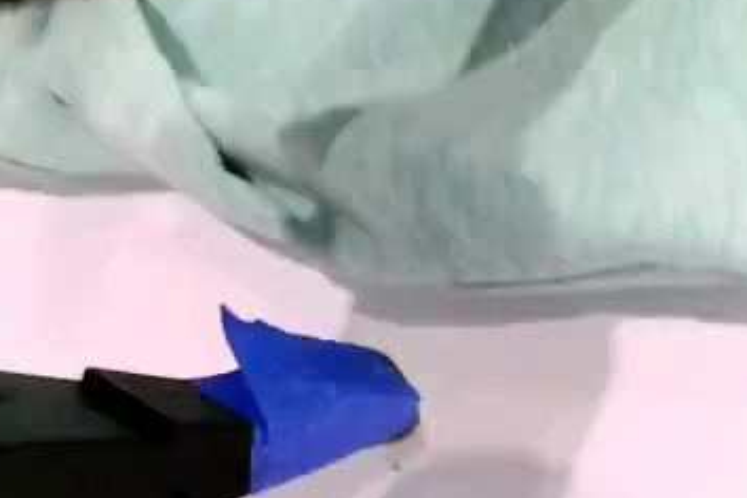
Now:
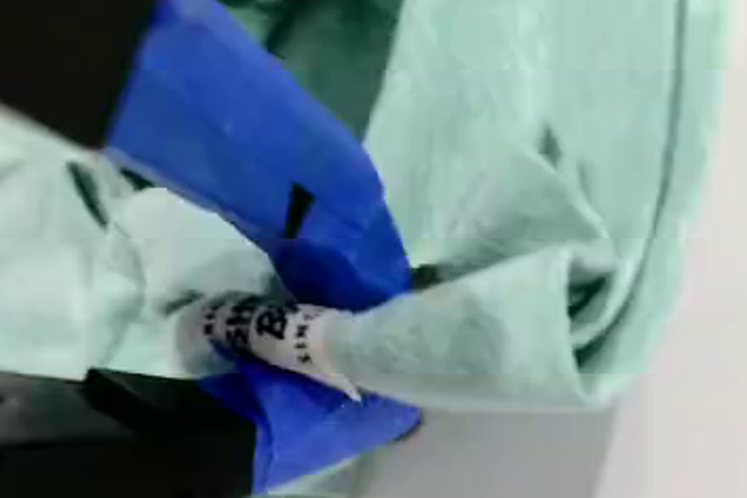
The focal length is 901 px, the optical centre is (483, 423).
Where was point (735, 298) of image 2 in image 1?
out of view
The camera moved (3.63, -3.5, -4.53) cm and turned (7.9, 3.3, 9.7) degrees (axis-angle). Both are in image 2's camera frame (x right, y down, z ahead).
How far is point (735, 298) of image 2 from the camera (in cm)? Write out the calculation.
Same point in image 1: out of view, so can't triangulate
Depth: about 16.8 cm
